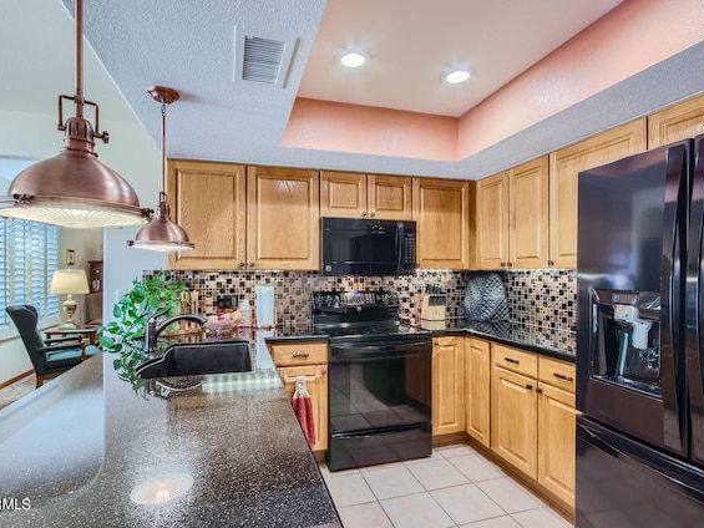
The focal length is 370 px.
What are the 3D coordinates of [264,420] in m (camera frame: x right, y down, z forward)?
(-0.24, 0.43, 1.01)

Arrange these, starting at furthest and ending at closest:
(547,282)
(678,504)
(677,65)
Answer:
1. (547,282)
2. (677,65)
3. (678,504)

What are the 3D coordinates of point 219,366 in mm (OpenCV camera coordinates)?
(-756, 587, 2098)

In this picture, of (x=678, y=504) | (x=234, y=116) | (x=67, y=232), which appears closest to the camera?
(x=678, y=504)

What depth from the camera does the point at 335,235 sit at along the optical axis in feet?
9.49

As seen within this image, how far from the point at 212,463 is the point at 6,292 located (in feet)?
16.9

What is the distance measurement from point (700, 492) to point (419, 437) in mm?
1695

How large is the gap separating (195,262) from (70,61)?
4.55 feet

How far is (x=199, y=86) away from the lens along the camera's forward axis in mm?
1657

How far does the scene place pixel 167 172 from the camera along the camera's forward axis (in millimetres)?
2701

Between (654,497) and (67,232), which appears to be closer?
(654,497)

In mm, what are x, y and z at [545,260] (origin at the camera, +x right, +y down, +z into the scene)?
(1273, -20, 2494)

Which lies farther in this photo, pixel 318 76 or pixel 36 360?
pixel 36 360

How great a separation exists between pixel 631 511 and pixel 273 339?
1894 mm

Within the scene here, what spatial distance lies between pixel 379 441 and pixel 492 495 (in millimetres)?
749

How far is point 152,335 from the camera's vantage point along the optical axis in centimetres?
185

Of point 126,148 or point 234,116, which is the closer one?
point 234,116

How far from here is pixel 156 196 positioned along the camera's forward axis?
9.86ft

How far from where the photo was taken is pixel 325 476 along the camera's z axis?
244cm

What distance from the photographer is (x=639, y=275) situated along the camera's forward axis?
1370mm

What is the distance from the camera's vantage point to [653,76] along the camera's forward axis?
1.56 meters

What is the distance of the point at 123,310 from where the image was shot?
214 centimetres

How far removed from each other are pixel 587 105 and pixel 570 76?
163mm
